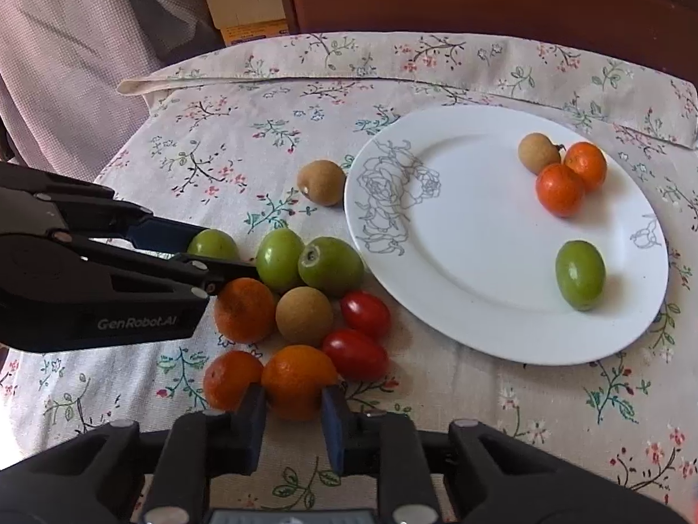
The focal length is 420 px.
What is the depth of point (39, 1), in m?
0.38
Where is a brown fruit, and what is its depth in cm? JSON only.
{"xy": [303, 315], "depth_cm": 19.4}
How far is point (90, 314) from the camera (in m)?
0.12
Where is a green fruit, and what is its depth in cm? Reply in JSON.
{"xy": [578, 264], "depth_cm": 17.0}
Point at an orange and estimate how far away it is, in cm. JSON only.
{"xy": [294, 377], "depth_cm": 14.6}
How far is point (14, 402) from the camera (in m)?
0.22
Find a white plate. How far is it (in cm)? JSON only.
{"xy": [448, 221], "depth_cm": 22.8}
